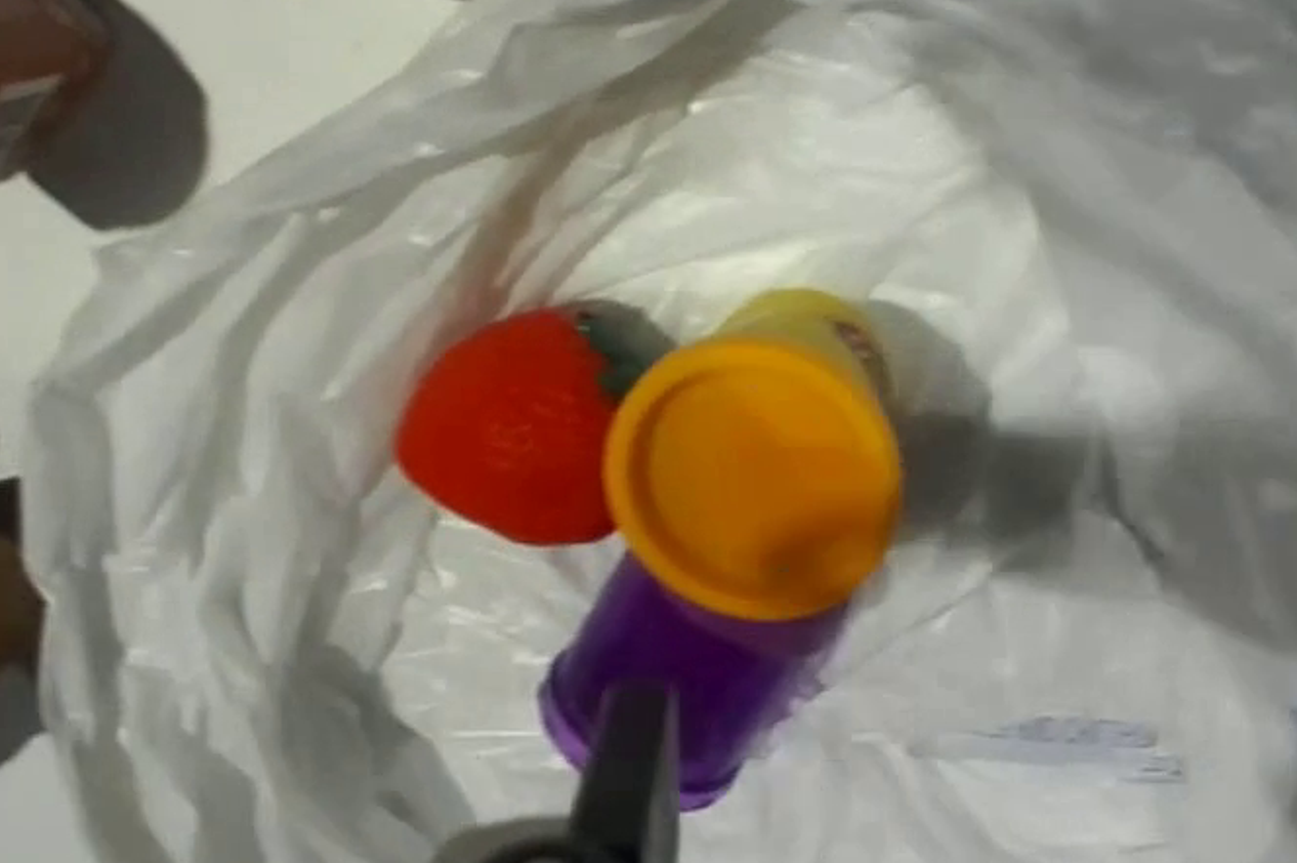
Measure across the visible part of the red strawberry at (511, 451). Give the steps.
Real size ≈ 4.4 cm
Edges: (494, 532), (542, 306)
Size in the image = √((542 - 494)² + (532 - 306)²) = 231 px
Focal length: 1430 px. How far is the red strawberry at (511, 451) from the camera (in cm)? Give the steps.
Depth = focal length × real size / size in the image = 1430 × 4.4 / 231 = 27.2 cm
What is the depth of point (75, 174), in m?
0.30
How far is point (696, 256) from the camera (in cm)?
27.8
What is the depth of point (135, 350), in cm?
27.2
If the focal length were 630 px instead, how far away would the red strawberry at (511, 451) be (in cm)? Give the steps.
Depth = focal length × real size / size in the image = 630 × 4.4 / 231 = 12.0 cm
